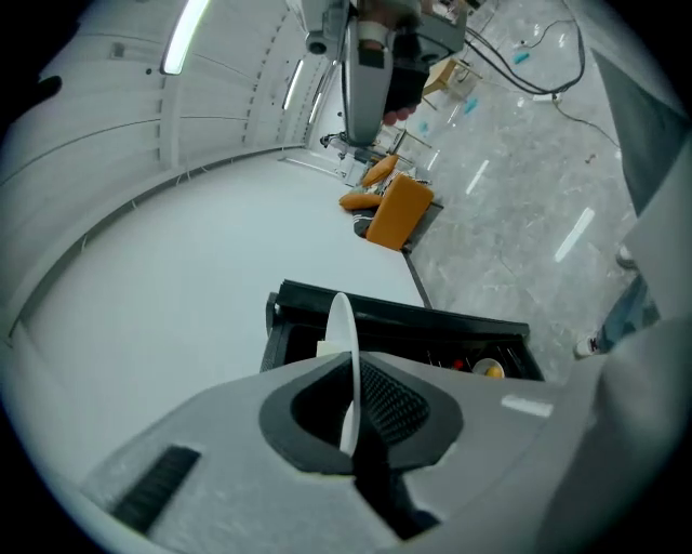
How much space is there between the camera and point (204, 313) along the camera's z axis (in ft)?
2.025

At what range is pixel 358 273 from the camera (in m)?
1.263

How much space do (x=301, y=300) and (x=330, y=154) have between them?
626.7 centimetres

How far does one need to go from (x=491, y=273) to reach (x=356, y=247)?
1104 millimetres

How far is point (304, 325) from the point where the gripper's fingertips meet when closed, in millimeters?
205

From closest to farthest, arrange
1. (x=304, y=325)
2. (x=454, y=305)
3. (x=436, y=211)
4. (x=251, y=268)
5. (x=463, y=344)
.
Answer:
(x=304, y=325), (x=463, y=344), (x=251, y=268), (x=454, y=305), (x=436, y=211)

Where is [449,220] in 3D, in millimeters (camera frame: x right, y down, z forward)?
(874, -471, 1266)

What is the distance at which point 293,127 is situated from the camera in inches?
149.75

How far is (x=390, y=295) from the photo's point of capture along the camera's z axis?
3.996 feet

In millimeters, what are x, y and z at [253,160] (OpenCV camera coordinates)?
(-1832, -2164, 2483)

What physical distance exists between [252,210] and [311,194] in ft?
3.257

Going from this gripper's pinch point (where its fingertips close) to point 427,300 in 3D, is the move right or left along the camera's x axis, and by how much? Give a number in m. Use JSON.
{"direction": "right", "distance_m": 0.667}

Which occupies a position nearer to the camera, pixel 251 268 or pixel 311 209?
pixel 251 268

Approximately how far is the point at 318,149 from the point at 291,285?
6525mm

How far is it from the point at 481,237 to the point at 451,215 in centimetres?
40.5

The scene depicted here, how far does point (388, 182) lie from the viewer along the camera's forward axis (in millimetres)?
1808

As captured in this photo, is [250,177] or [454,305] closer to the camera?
[454,305]

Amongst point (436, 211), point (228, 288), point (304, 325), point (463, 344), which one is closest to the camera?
point (304, 325)

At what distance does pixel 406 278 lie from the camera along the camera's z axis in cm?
147.1

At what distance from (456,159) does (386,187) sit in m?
0.856

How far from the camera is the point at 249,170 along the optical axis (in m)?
2.056

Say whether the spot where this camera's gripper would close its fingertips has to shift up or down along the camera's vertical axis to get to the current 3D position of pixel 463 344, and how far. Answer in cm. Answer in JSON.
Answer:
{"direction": "down", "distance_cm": 16.0}

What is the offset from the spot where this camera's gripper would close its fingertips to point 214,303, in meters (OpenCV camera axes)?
(-0.681, 0.095, 0.562)

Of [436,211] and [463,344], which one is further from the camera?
[436,211]

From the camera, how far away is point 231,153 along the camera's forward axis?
2025 millimetres

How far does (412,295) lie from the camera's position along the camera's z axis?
1.322m

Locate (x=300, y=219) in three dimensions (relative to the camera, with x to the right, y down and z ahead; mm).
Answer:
(-486, -539, 1522)
